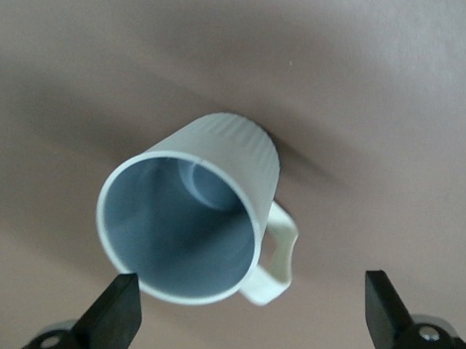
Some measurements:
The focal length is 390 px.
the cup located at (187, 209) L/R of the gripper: left
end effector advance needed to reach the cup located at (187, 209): 10.3 cm
